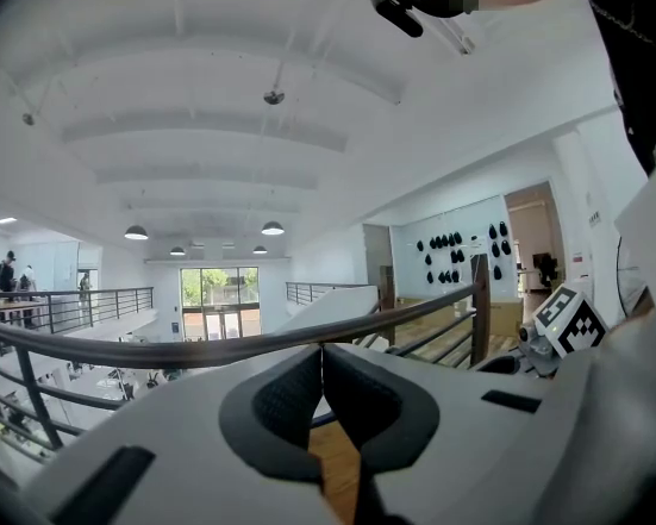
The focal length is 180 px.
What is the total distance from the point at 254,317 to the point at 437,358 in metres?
6.451

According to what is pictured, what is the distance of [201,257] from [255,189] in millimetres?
3427

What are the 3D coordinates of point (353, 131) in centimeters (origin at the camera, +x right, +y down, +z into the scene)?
(48.1, -240.4, 285.0)

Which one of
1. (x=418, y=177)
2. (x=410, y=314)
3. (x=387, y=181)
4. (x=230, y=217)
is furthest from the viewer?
(x=230, y=217)

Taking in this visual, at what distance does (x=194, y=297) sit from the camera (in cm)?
547.1

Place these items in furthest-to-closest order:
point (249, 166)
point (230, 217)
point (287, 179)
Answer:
point (230, 217), point (287, 179), point (249, 166)

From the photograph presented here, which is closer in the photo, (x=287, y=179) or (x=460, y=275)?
(x=460, y=275)

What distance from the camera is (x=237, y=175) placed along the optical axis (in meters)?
3.591

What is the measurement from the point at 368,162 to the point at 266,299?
17.836 feet

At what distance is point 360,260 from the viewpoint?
3.804 meters

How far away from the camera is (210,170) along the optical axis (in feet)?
10.878

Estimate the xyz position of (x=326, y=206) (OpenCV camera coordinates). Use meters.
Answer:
(-0.022, -1.328, 4.137)

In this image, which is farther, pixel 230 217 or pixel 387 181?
pixel 230 217

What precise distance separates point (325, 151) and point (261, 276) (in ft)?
15.137

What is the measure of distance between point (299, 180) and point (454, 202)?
3.535 metres

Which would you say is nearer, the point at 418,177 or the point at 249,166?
the point at 418,177

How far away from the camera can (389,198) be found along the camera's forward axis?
2.542 metres

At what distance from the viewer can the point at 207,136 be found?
93.27 inches

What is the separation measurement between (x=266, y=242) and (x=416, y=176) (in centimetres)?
546.7

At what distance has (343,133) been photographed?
9.533 feet

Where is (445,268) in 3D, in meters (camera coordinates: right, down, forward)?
(2.536, 0.138, 3.514)

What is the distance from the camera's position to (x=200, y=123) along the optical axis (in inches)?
79.89

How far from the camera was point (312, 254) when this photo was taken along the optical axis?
5.225 metres
